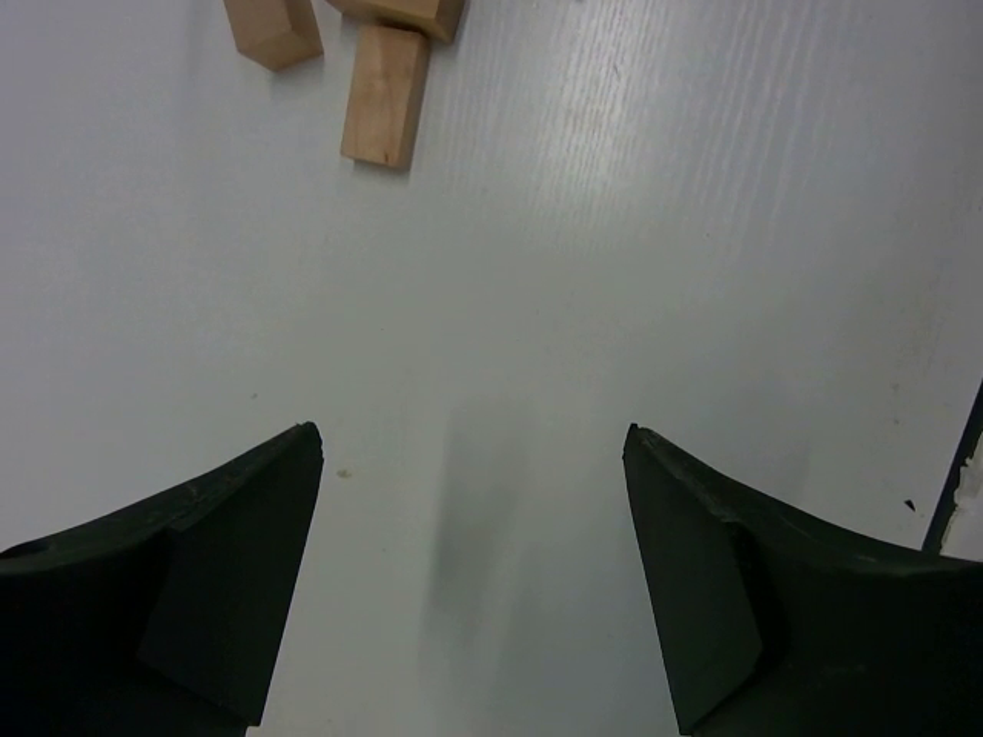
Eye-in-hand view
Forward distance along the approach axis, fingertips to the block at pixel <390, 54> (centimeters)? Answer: approximately 15.6 cm
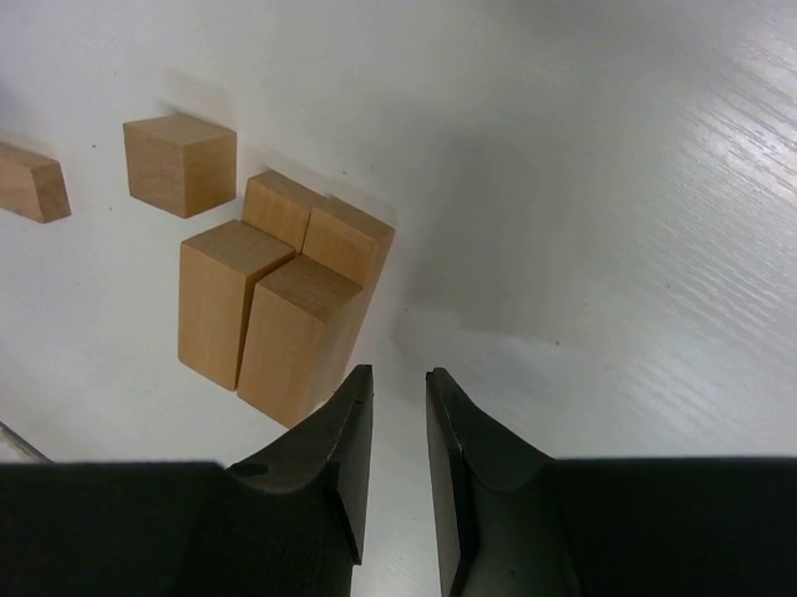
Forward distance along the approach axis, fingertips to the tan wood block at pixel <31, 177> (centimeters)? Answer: approximately 9.2 cm
